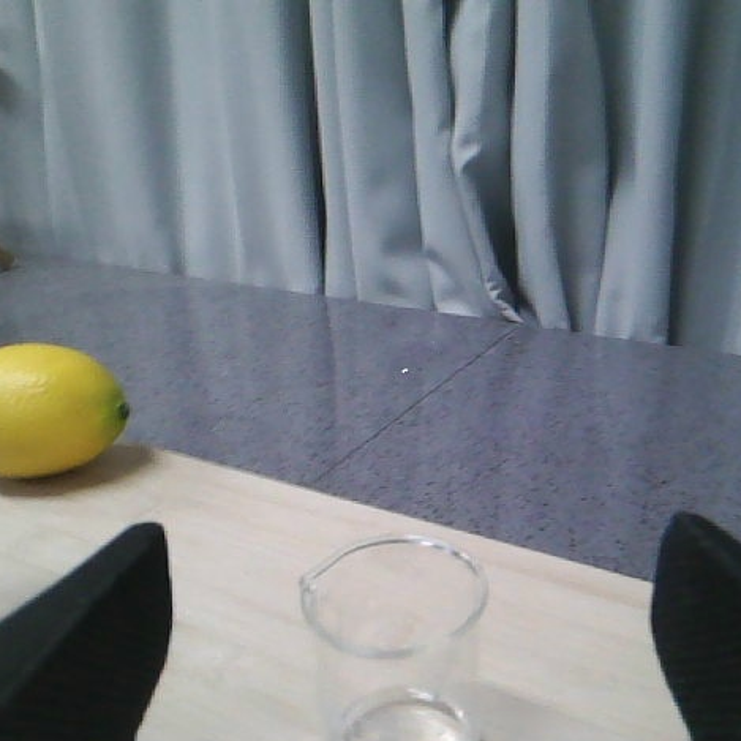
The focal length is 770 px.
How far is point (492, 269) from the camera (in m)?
0.637
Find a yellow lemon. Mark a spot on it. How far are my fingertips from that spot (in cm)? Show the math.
Where the fingertips would meet: at (427, 572), depth: about 11.7 cm
Yellow lemon: at (29, 409), depth: about 35.2 cm
Ahead = object depth - fingertip depth = 35.2 - 11.7 = 23.5 cm
Right of the fingertips: about -17.9 cm
Down from the fingertips: about -1.0 cm
Straight-line distance = sqrt(ahead^2 + right^2 + down^2) = sqrt(23.5^2 + (-17.9)^2 + (-1.0)^2) = 29.6 cm
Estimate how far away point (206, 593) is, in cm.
29.7
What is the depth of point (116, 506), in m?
0.358
